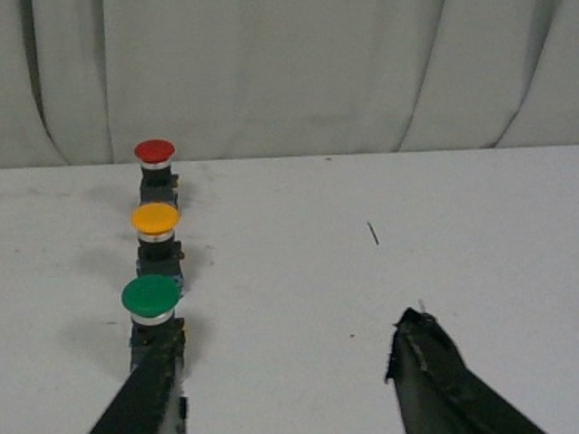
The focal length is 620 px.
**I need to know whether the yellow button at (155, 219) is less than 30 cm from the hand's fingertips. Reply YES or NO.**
NO.

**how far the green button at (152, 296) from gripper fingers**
Roughly 30.8 cm.

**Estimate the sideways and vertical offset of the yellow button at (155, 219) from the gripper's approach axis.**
Left by 5.2 cm, then down by 18.4 cm.

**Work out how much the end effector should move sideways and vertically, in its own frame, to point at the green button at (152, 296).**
Left by 4.6 cm, then down by 18.7 cm.

